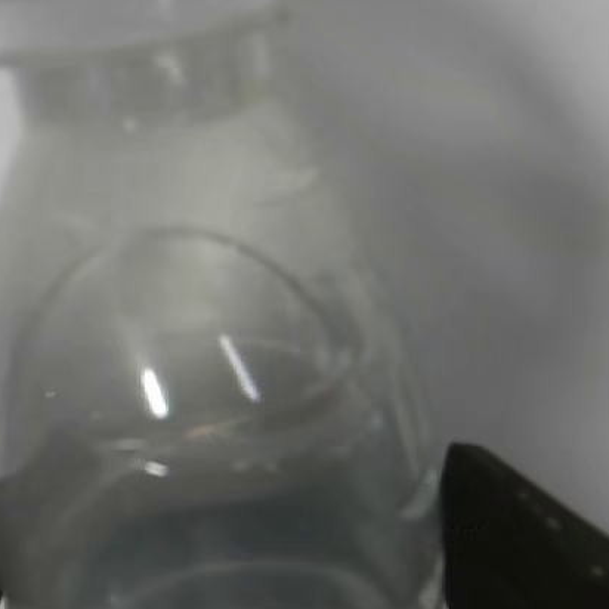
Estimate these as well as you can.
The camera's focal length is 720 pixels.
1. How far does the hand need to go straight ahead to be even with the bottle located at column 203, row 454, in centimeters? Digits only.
0.8
